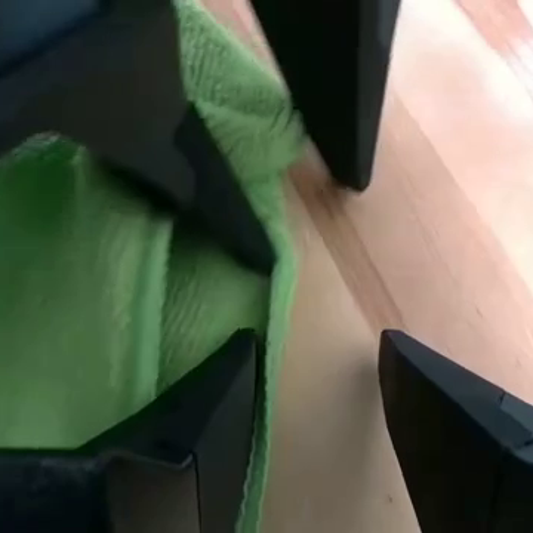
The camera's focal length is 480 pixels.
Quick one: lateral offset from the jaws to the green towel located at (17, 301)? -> 6.8 cm left
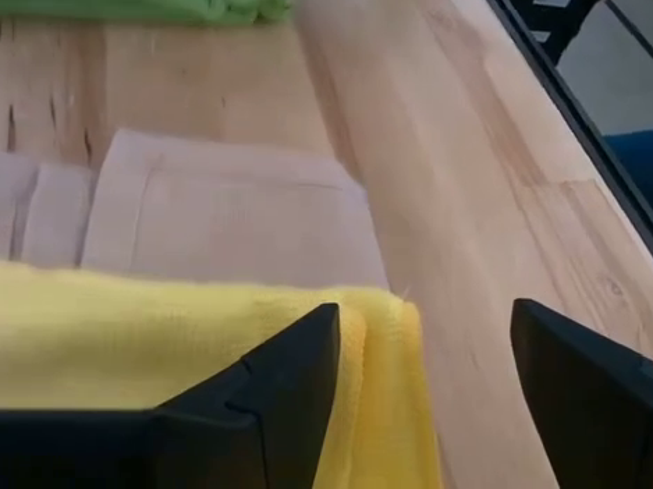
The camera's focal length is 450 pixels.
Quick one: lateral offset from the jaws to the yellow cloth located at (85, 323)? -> 9.3 cm left
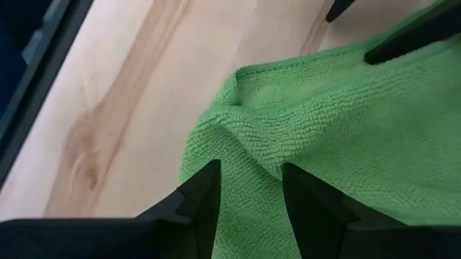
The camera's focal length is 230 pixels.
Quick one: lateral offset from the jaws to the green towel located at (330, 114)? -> 3.7 cm right
